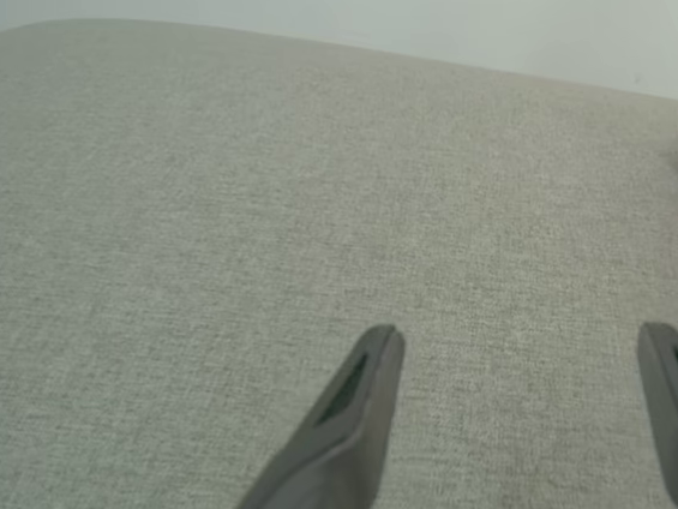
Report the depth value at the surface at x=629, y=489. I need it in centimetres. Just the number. 15.1
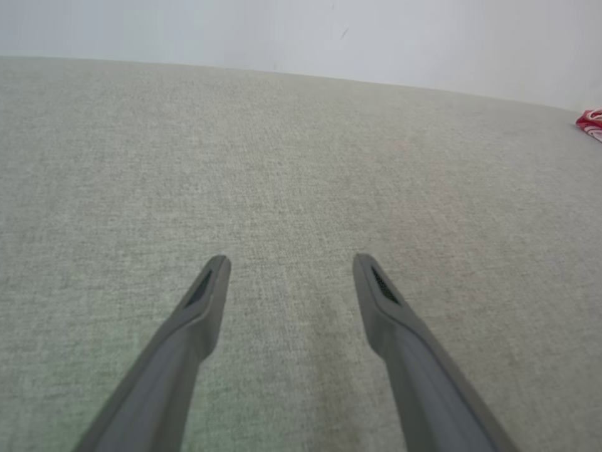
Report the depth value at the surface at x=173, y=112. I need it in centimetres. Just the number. 19.6
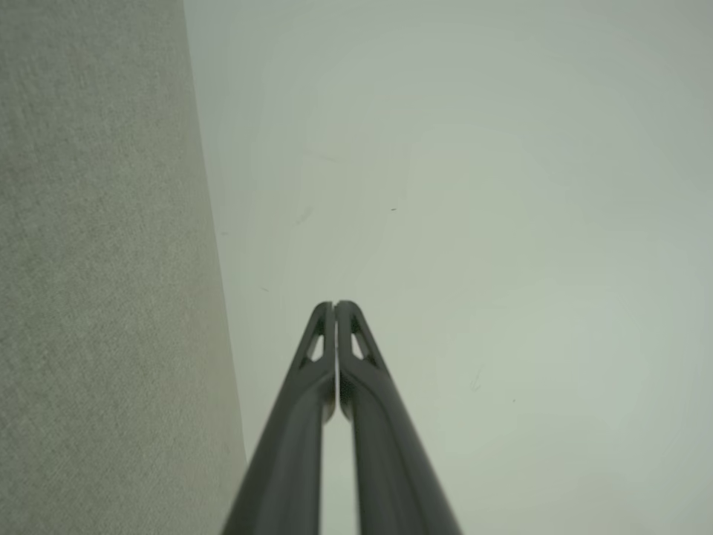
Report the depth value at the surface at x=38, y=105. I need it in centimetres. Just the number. 12.6
